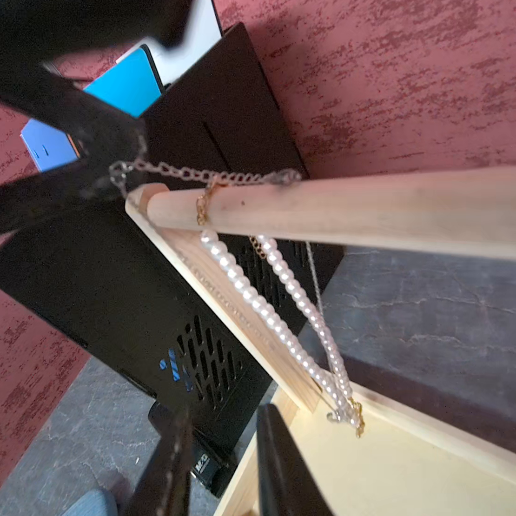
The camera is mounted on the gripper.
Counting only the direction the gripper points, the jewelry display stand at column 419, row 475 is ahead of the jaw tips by 0.072 meters.
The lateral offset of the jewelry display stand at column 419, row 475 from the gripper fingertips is 0.141 meters right.
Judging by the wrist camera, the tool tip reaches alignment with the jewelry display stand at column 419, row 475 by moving down.
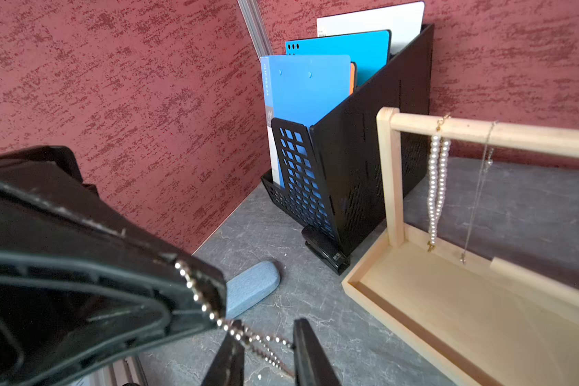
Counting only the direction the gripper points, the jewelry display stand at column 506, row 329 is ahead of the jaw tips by 0.135 meters.
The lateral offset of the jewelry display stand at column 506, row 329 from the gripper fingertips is 0.303 meters right.
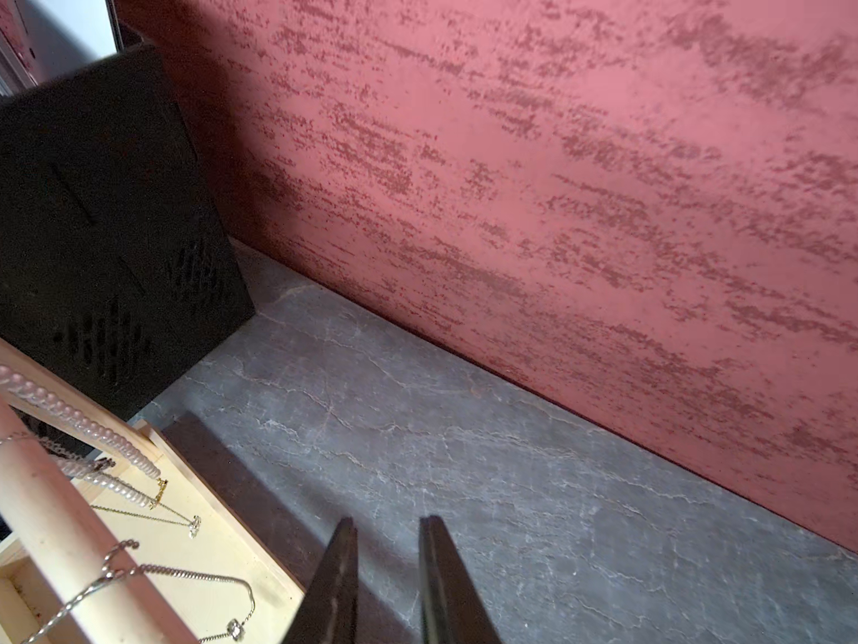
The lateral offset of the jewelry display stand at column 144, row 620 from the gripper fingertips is 0.072 meters left.
